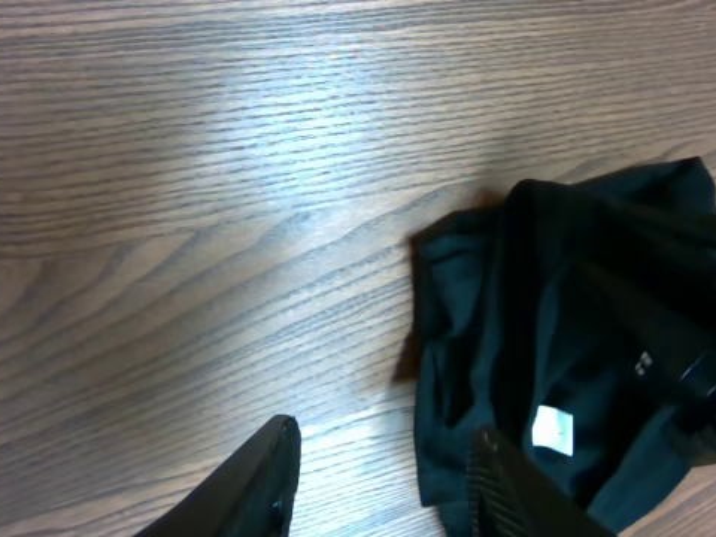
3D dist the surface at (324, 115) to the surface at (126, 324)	139mm
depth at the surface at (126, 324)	237mm
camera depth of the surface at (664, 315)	187mm
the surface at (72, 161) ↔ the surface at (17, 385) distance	106mm
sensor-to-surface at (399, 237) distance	266mm
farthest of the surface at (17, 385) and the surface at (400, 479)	the surface at (400, 479)
